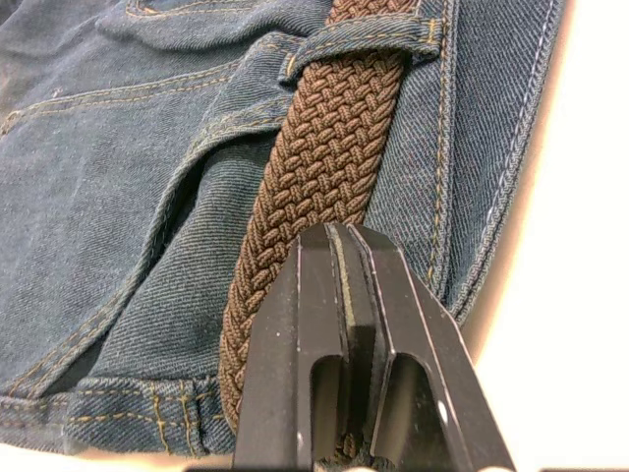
How far is the braided belt @ (314, 167) to the spot at pixel (417, 125)? A rough figure will do. Say it as you would aloud. Answer: Three centimetres.
how far is it the spot at pixel (27, 187) to the spot at pixel (124, 188)
A rough figure will do. Say it as you would aloud. Answer: Eight centimetres.
Taking the braided belt @ (314, 167) as the closer one, how much farther is the spot at pixel (27, 187)? A rough figure will do. Say it as you would aloud. Answer: Nine centimetres.
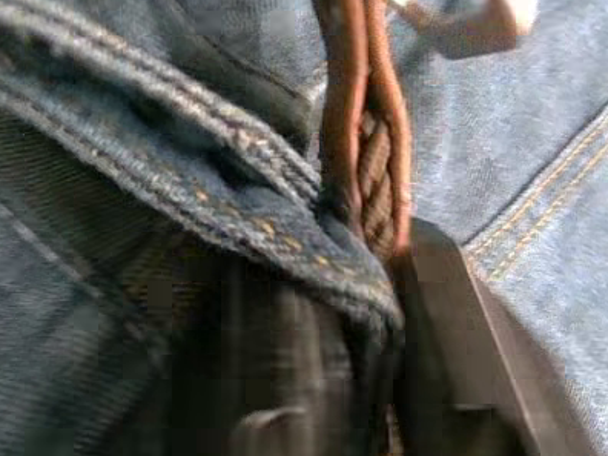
How far is the spot at pixel (346, 287) to the spot at pixel (278, 237)? A rough figure will do. Say it as you would aloud. Answer: One centimetre.
how far is it the spot at pixel (5, 309) to the spot at pixel (446, 304)
A rough figure will do. Say it as you would aloud. Answer: Six centimetres.
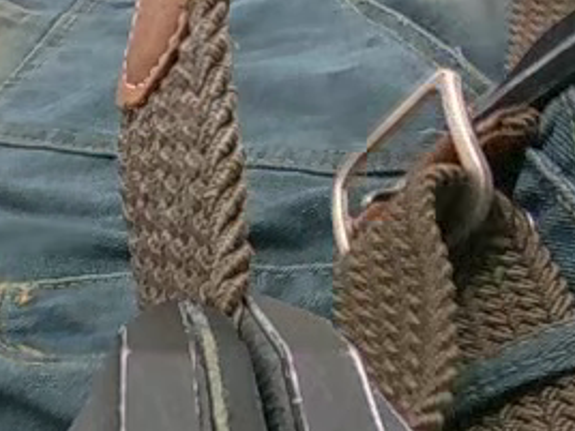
How far is the spot at pixel (140, 269) to the spot at pixel (207, 425)? A rough figure will do. Say it as you would aloud. Answer: Five centimetres.
how far is it the spot at pixel (172, 417) to the spot at pixel (56, 101)
A rough figure will do. Say it as you would aloud. Answer: Thirty-two centimetres.
